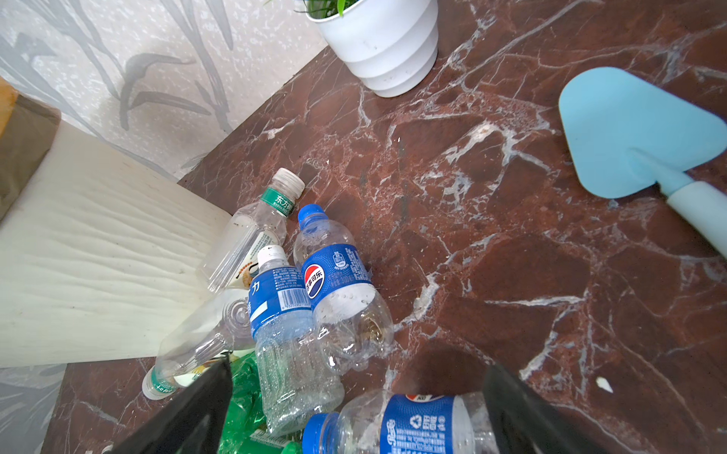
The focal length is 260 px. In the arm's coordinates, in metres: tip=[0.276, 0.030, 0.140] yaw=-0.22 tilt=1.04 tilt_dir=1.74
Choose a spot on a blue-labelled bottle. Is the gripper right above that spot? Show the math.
Blue-labelled bottle: at (352, 316)
Going straight down, the gripper lands at: (444, 367)
Gap right in the picture: about -0.045 m
Gap up in the picture: about 0.032 m
Picture right, in the arm's axes = (cos(yaw), sin(yaw)) = (cos(-0.22), sin(-0.22)) = (0.976, -0.218)
Picture up, in the arm's axes = (-sin(yaw), cos(yaw)) = (0.218, 0.976)
Move = gap right * picture right + gap up * picture up = -0.045 * (0.976, -0.218) + 0.032 * (0.218, 0.976) = (-0.037, 0.041) m
Goal = tip + move = (0.276, 0.030) + (-0.037, 0.041) = (0.239, 0.071) m
Distance to move = sqrt((-0.037)^2 + 0.041^2) = 0.055 m
Lined up (within 0.02 m)? 0.055 >= 0.02, so no
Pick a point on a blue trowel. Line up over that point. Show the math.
Blue trowel: at (640, 136)
Going straight down, the gripper lands at: (444, 367)
Gap right in the picture: about 0.154 m
Gap up in the picture: about 0.131 m
Picture right, in the arm's axes = (cos(yaw), sin(yaw)) = (cos(-0.22), sin(-0.22)) = (0.976, -0.218)
Picture up, in the arm's axes = (-sin(yaw), cos(yaw)) = (0.218, 0.976)
Move = gap right * picture right + gap up * picture up = 0.154 * (0.976, -0.218) + 0.131 * (0.218, 0.976) = (0.179, 0.094) m
Goal = tip + move = (0.276, 0.030) + (0.179, 0.094) = (0.455, 0.124) m
Distance to move = sqrt(0.179^2 + 0.094^2) = 0.202 m
Lined up already (within 0.02 m)? 0.202 >= 0.02, so no
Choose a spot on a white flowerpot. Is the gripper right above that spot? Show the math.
White flowerpot: at (382, 36)
Going straight down, the gripper lands at: (444, 367)
Gap right in the picture: about 0.007 m, after correcting for the viewing angle (in raw pixels, the point is left of the landing spot)
Gap up in the picture: about 0.264 m
Picture right, in the arm's axes = (cos(yaw), sin(yaw)) = (cos(-0.22), sin(-0.22)) = (0.976, -0.218)
Picture up, in the arm's axes = (-sin(yaw), cos(yaw)) = (0.218, 0.976)
Move = gap right * picture right + gap up * picture up = 0.007 * (0.976, -0.218) + 0.264 * (0.218, 0.976) = (0.064, 0.256) m
Goal = tip + move = (0.276, 0.030) + (0.064, 0.256) = (0.340, 0.286) m
Distance to move = sqrt(0.064^2 + 0.256^2) = 0.264 m
Lined up (within 0.02 m)? 0.264 >= 0.02, so no
